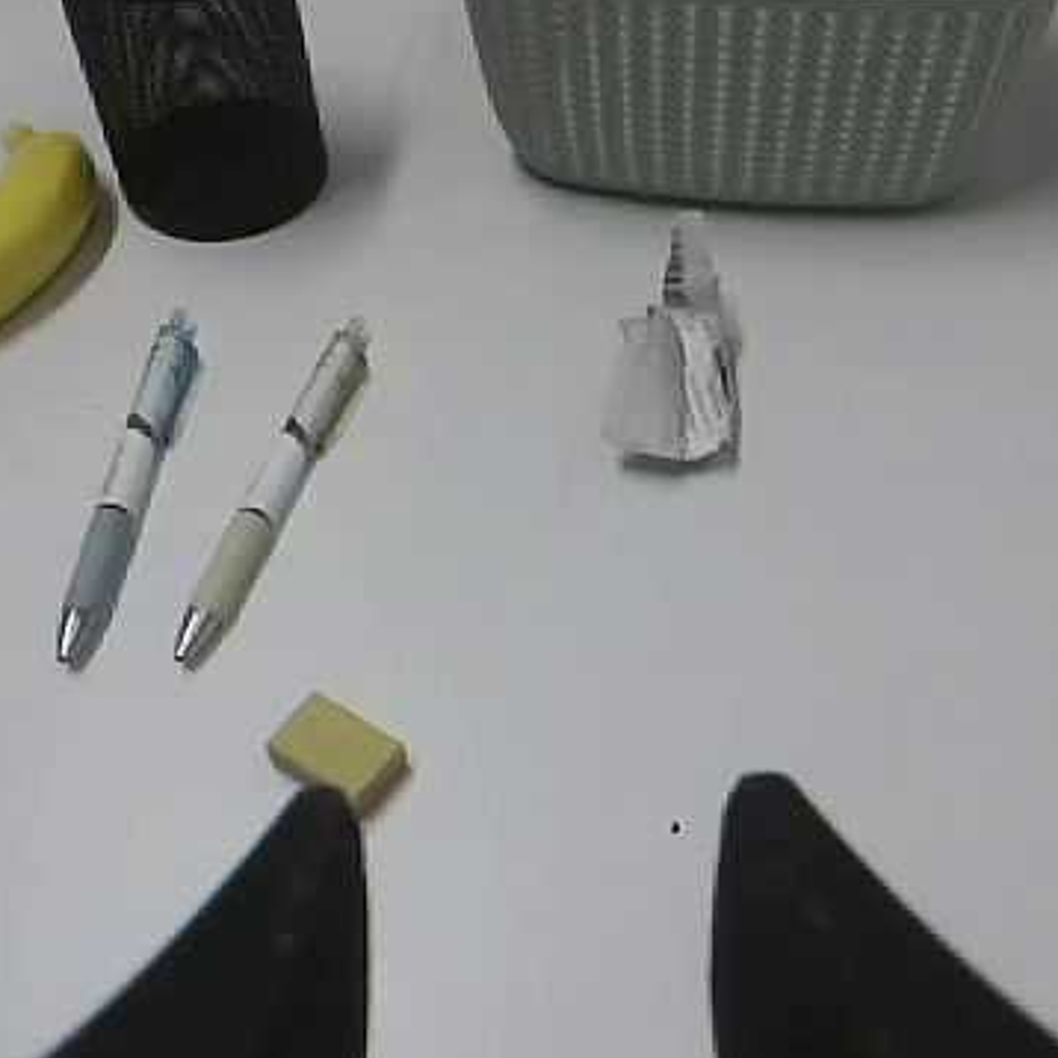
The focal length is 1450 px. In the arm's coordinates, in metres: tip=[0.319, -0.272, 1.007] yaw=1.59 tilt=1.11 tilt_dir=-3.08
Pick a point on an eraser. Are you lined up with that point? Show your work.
Eraser: at (338, 752)
Spot straight below the gripper: below the image
Offset right in the image: about -0.067 m
Offset up in the image: about 0.151 m
Image right, in the arm's axes = (cos(yaw), sin(yaw)) = (cos(1.59), sin(1.59)) = (-0.019, 1.000)
Image up, in the arm's axes = (-sin(yaw), cos(yaw)) = (-1.000, -0.019)
Move = offset right * image right + offset up * image up = -0.067 * (-0.019, 1.000) + 0.151 * (-1.000, -0.019) = (-0.150, -0.070) m
Goal = tip + move = (0.319, -0.272) + (-0.150, -0.070) = (0.169, -0.342) m
Length of the move = sqrt((-0.150)^2 + (-0.070)^2) = 0.166 m
Lined up (within 0.02 m)? 0.166 >= 0.02, so no
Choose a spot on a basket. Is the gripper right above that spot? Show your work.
Basket: at (760, 63)
Spot straight below the gripper: below the image
Offset right in the image: about 0.064 m
Offset up in the image: about 0.374 m
Image right, in the arm's axes = (cos(yaw), sin(yaw)) = (cos(1.59), sin(1.59)) = (-0.019, 1.000)
Image up, in the arm's axes = (-sin(yaw), cos(yaw)) = (-1.000, -0.019)
Move = offset right * image right + offset up * image up = 0.064 * (-0.019, 1.000) + 0.374 * (-1.000, -0.019) = (-0.375, 0.057) m
Goal = tip + move = (0.319, -0.272) + (-0.375, 0.057) = (-0.056, -0.215) m
Length of the move = sqrt((-0.375)^2 + 0.057^2) = 0.379 m
Lined up (within 0.02 m)? 0.379 >= 0.02, so no
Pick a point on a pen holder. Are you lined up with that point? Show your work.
Pen holder: at (184, 75)
Spot straight below the gripper: below the image
Offset right in the image: about -0.126 m
Offset up in the image: about 0.386 m
Image right, in the arm's axes = (cos(yaw), sin(yaw)) = (cos(1.59), sin(1.59)) = (-0.019, 1.000)
Image up, in the arm's axes = (-sin(yaw), cos(yaw)) = (-1.000, -0.019)
Move = offset right * image right + offset up * image up = -0.126 * (-0.019, 1.000) + 0.386 * (-1.000, -0.019) = (-0.384, -0.133) m
Goal = tip + move = (0.319, -0.272) + (-0.384, -0.133) = (-0.065, -0.405) m
Length of the move = sqrt((-0.384)^2 + (-0.133)^2) = 0.406 m
Lined up (within 0.02 m)? 0.406 >= 0.02, so no
